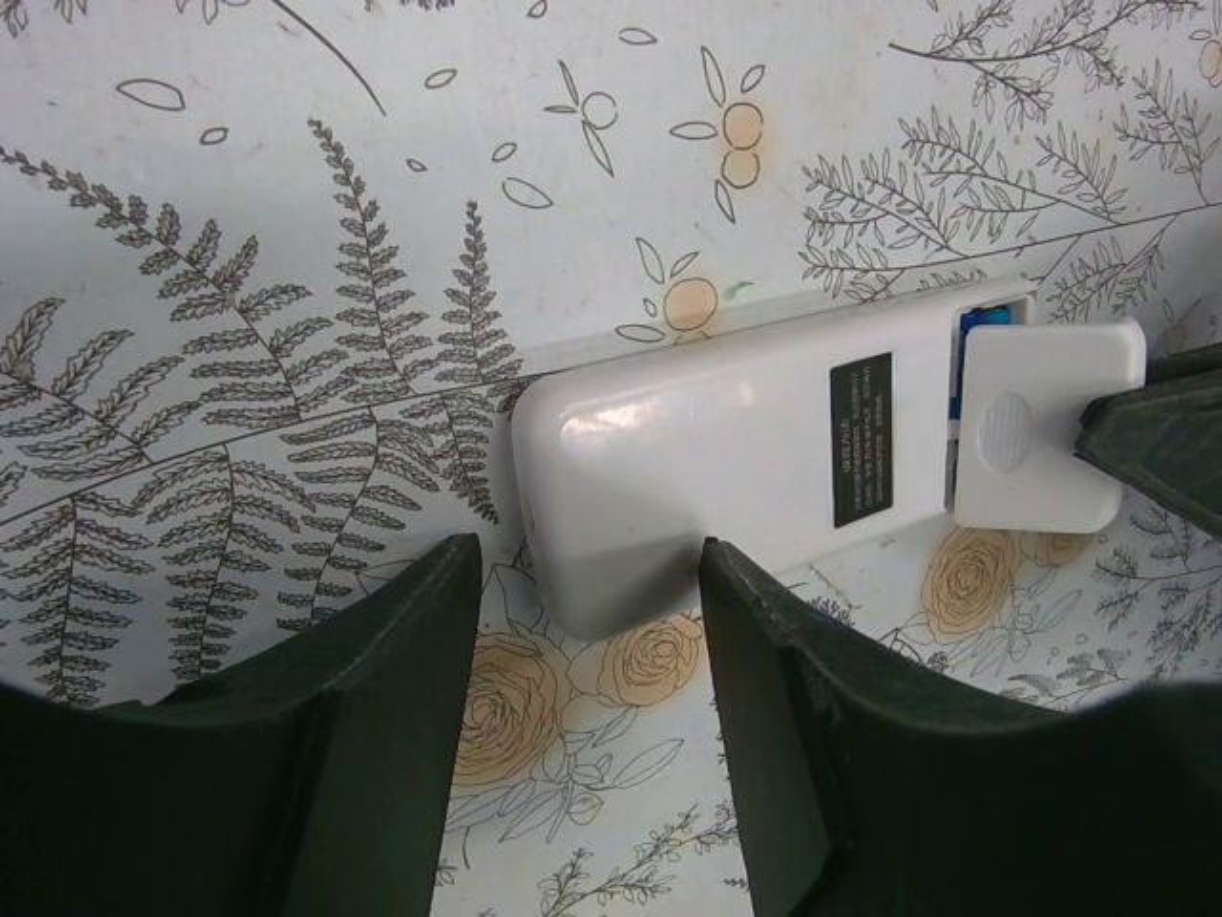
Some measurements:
Give me the longest visible dimension of the dark label at 863,449. Report lengths in mm.
36
Based on this photo, what's the distance between the small white battery cover at 1033,377 and the dark label at 863,449 (mm)?
40
